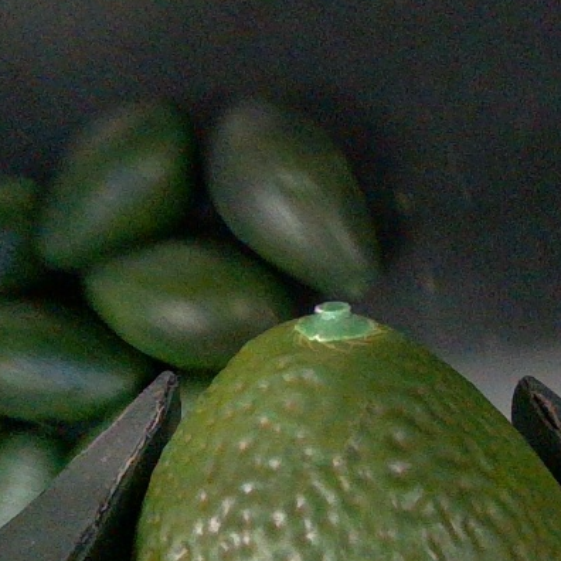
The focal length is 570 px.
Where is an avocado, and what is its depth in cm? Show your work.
Position in the image: (285, 191)
Opposite edges: (257, 251), (338, 147)
Apparent span = √((338 - 257)² + (251 - 147)²) = 132 px
Real span ≈ 5.5 cm
Depth = focal length × real span / apparent span = 570 × 5.5 / 132 = 23.8 cm
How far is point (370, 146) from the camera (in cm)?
26.8
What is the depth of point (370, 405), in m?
0.067
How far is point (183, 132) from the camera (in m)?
0.258
